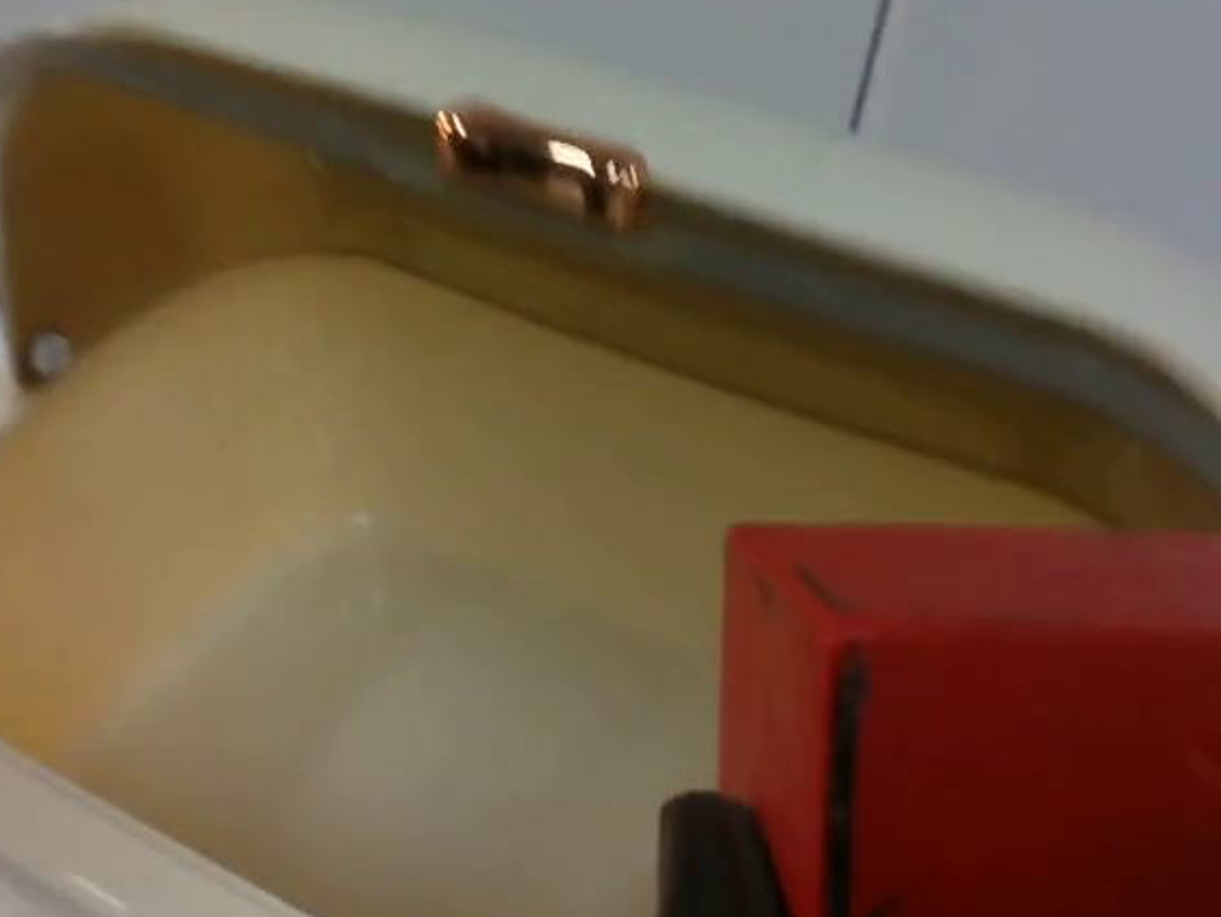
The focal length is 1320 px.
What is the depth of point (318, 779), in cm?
44.1
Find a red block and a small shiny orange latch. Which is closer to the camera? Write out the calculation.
Red block: at (972, 748), depth: about 8.9 cm
Small shiny orange latch: at (592, 179), depth: about 27.0 cm
Comparison: 8.9 < 27.0
Closer to the camera: red block
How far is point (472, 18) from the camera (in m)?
0.58
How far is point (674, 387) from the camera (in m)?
0.42
